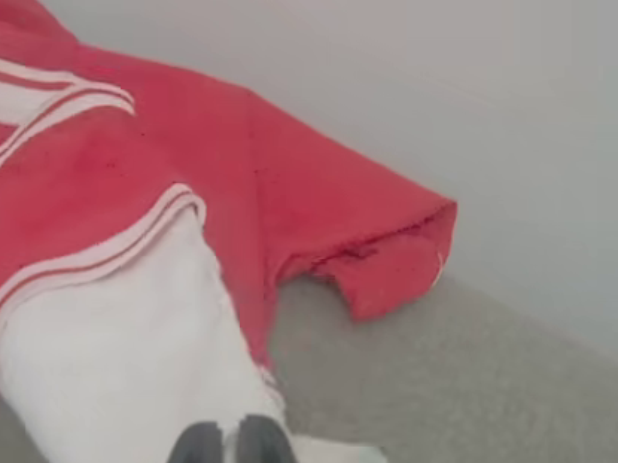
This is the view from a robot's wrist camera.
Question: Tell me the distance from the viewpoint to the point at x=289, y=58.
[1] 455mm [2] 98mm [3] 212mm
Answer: 1

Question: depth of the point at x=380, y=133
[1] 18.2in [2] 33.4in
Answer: 1

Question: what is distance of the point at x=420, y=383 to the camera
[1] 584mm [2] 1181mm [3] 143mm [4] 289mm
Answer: 4

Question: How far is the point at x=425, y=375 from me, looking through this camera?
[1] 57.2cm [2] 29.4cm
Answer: 2

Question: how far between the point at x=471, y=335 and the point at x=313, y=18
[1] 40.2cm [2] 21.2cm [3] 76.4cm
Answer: 2

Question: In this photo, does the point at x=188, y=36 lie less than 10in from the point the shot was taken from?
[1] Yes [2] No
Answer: 2

